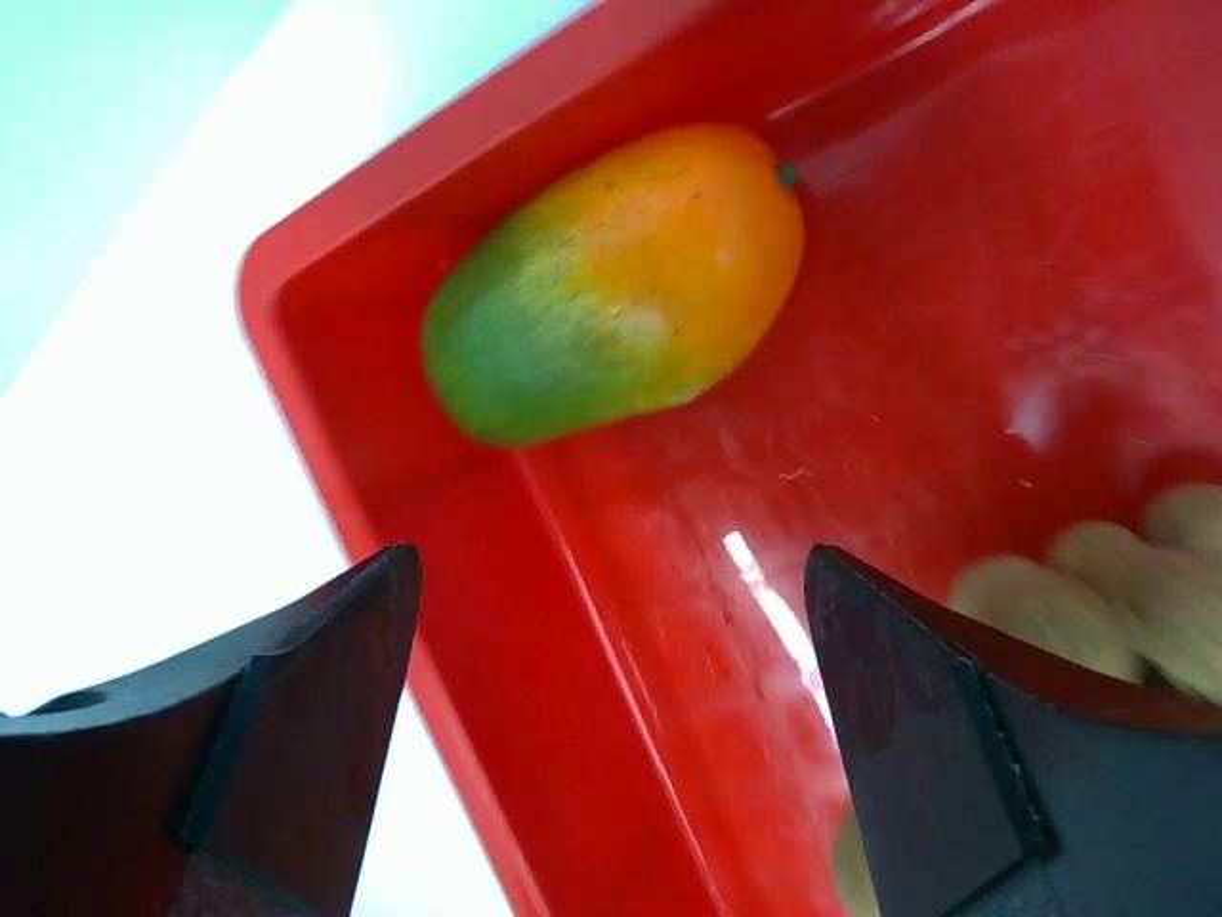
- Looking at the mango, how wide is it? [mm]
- 60 millimeters
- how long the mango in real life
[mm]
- 106 millimeters
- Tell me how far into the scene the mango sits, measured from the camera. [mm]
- 168 millimeters
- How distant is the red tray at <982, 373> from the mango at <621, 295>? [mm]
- 102 millimeters
